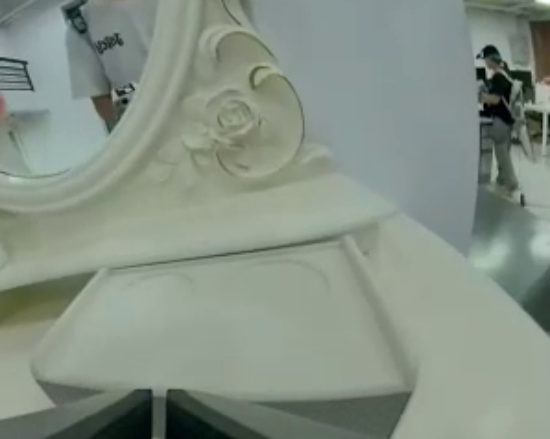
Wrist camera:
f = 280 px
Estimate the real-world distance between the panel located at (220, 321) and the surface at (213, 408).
approx. 0.104 meters
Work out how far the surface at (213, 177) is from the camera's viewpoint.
approx. 0.358 meters
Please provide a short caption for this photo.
Ornate cream vanity with a carved mirror frame
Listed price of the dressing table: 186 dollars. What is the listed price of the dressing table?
The listed price of the dressing table is 186 dollars.
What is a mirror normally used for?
Viewing one's reflection
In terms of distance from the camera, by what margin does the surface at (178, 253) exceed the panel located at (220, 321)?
approx. 0.074 meters
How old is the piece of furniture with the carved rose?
The age of the furniture cannot be determined from the photo.
